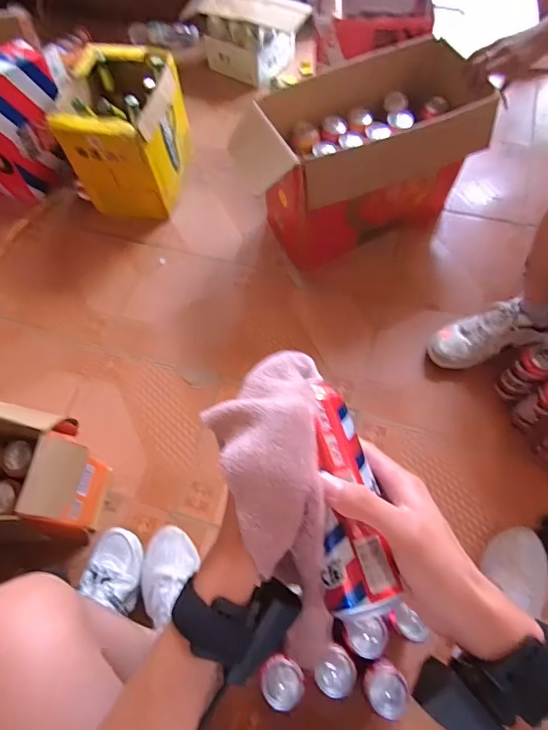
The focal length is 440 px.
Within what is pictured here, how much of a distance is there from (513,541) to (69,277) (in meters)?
1.169

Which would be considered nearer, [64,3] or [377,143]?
[377,143]

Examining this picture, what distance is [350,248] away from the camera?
1026mm

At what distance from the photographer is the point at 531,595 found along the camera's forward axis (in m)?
0.704

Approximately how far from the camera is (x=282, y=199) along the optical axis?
965mm

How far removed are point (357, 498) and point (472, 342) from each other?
749 mm

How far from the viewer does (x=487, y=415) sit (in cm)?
91.8

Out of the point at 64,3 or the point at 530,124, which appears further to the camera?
the point at 64,3

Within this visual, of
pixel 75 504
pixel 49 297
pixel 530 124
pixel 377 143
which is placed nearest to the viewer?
pixel 75 504

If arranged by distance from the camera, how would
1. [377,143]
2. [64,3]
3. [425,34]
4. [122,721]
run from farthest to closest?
[64,3] > [425,34] > [377,143] > [122,721]

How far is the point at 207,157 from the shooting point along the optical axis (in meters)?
1.222

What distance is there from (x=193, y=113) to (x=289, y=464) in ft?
4.563

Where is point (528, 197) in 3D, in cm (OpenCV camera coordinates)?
(69.2, -45.4, 119.1)

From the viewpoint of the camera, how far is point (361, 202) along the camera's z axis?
959mm

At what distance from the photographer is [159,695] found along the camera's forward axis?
0.866 ft

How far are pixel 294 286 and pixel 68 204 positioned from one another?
0.686 metres

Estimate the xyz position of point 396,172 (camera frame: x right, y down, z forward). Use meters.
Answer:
(0.264, -0.413, 0.940)

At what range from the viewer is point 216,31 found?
1.315 metres

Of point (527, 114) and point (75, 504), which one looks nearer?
point (75, 504)

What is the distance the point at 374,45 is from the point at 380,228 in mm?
411

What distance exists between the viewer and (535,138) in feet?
4.234

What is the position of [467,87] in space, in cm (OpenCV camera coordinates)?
(40.6, -58.3, 91.9)

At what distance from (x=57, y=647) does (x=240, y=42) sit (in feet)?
5.061
